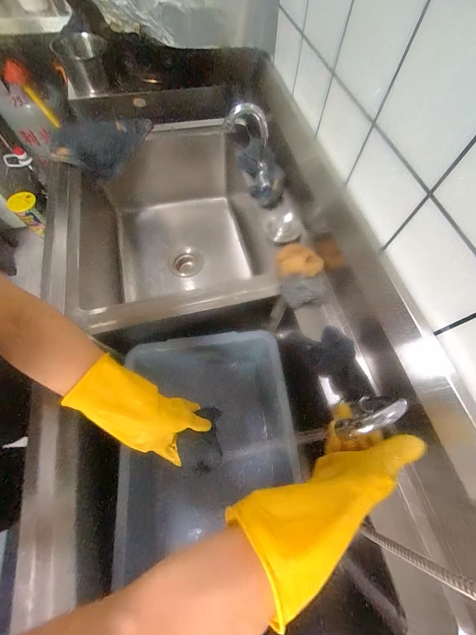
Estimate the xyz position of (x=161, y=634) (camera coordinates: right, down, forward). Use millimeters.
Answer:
(-53, 221, 196)

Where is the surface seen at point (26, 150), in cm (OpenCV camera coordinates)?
(-105.8, -84.9, 126.6)

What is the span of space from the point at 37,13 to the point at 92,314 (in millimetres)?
1357

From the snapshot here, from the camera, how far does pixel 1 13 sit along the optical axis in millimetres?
964

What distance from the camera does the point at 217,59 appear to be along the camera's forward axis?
56.4 centimetres

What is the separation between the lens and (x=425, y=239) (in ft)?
1.07

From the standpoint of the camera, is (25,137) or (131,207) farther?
(25,137)

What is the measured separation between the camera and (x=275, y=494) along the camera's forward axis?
0.28 metres

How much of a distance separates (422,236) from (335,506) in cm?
34.0

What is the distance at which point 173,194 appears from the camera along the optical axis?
1.16 m

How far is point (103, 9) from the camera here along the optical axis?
50.6 centimetres

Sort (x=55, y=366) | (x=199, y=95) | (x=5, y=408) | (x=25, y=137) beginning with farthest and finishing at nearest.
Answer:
(x=25, y=137), (x=199, y=95), (x=5, y=408), (x=55, y=366)

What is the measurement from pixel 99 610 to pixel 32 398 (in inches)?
13.05

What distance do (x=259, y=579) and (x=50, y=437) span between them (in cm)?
37.4

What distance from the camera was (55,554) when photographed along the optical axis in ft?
1.16

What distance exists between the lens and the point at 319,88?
19.19 inches

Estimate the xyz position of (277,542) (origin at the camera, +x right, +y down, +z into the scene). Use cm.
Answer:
(3.5, 19.7, 23.7)

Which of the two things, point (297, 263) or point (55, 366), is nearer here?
point (55, 366)

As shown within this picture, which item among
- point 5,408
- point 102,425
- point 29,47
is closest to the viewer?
point 102,425

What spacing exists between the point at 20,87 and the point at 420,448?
71.39 inches

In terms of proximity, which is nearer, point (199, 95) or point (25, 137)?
point (199, 95)

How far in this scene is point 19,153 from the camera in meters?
1.27

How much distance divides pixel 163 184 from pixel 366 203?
92.6cm
